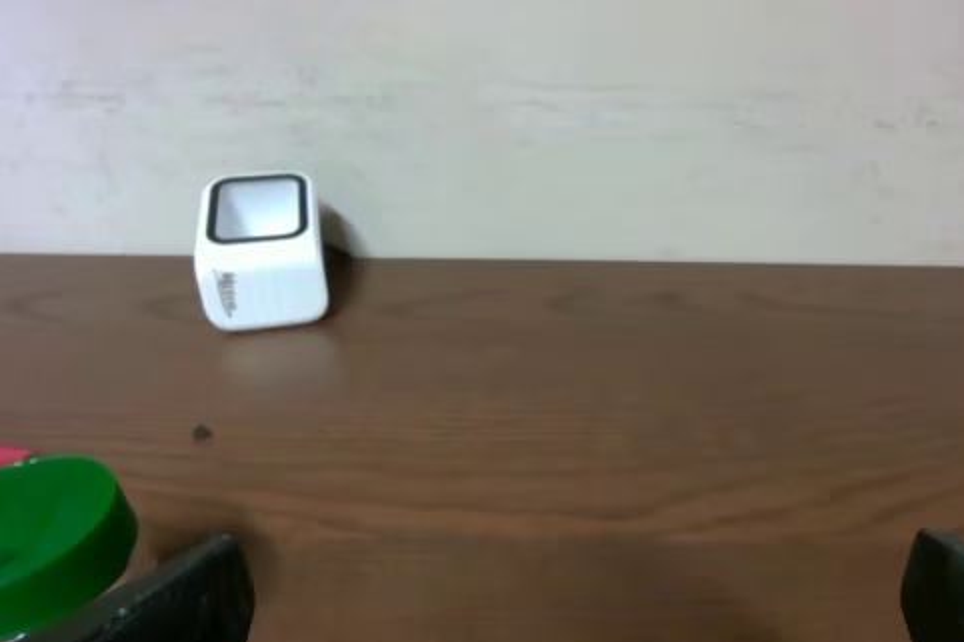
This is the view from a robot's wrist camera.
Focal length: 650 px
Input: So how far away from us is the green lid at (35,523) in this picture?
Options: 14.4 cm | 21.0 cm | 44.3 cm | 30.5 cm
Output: 21.0 cm
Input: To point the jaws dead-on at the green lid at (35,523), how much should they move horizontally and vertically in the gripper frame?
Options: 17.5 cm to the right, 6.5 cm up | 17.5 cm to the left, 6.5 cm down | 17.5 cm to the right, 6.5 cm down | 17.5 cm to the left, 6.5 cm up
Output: 17.5 cm to the left, 6.5 cm down
